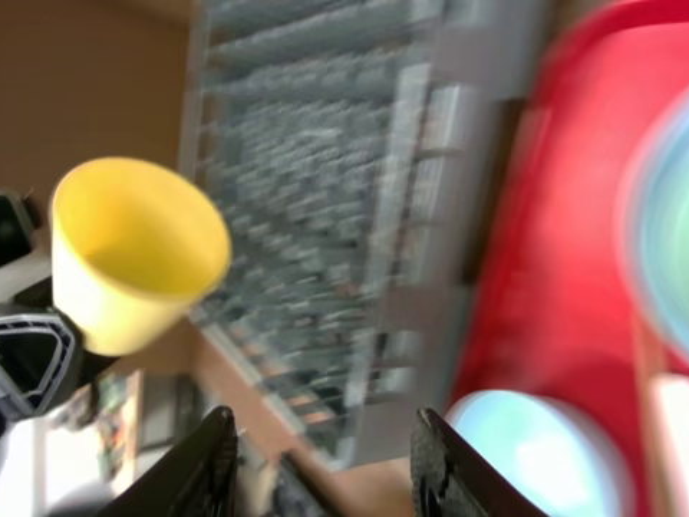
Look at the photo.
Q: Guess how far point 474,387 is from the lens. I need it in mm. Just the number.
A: 386
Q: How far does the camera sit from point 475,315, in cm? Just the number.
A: 38.2
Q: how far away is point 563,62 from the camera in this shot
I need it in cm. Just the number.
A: 32.1
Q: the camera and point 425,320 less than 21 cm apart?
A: No.
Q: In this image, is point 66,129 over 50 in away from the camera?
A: No.
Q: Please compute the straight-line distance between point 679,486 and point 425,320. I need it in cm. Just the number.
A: 18.0
